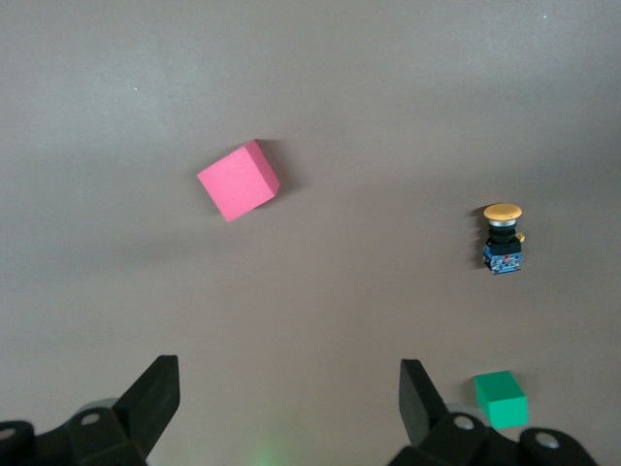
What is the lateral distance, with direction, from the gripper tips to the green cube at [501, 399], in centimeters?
right: 25.4cm
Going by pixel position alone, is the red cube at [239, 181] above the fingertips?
yes
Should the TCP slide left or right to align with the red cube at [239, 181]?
left
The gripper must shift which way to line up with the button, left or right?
right
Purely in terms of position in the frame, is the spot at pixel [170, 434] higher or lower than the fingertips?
lower
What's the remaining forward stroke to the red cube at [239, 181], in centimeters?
~22.8cm
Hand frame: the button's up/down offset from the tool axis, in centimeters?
up: 3.6cm
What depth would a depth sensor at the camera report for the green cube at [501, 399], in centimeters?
~48.6cm
